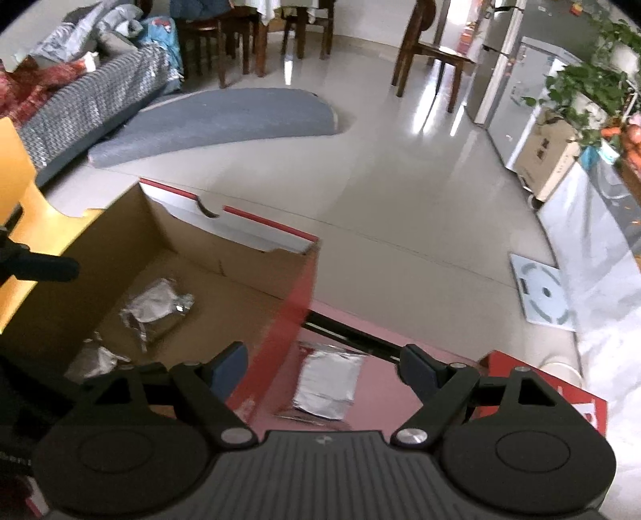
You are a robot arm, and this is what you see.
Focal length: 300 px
How much distance separates the camera from the flat silver foil pouch located at column 329, row 379? Answer in millimetres. -> About 266 millimetres.
Need the closer of the white scale located at column 545, row 296 and the grey rolled mat located at column 224, row 119 to the camera. -> The white scale is closer to the camera.
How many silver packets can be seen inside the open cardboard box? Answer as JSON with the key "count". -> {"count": 2}
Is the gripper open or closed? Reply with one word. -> Open
Give your best guess for how wide the flat silver foil pouch located at column 329, row 379 is. Answer in millimetres. -> Roughly 54 millimetres.
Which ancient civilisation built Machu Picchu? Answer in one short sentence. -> The Inca built Machu Picchu.
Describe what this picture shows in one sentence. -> A black gripper is held over a pink surface with a silver packet and an open cardboard box, in a home with a shiny tiled floor, wooden chairs and a sofa.
